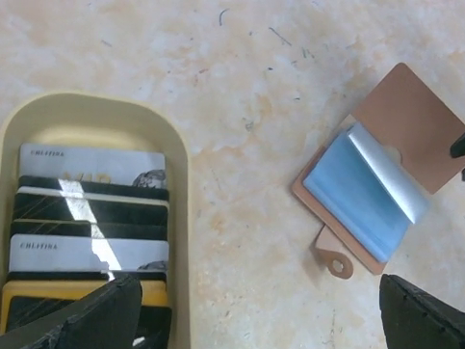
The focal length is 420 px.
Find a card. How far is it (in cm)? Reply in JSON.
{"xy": [55, 161], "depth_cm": 25.0}
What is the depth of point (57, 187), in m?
0.24
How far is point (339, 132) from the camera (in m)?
0.36
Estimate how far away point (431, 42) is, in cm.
46.2
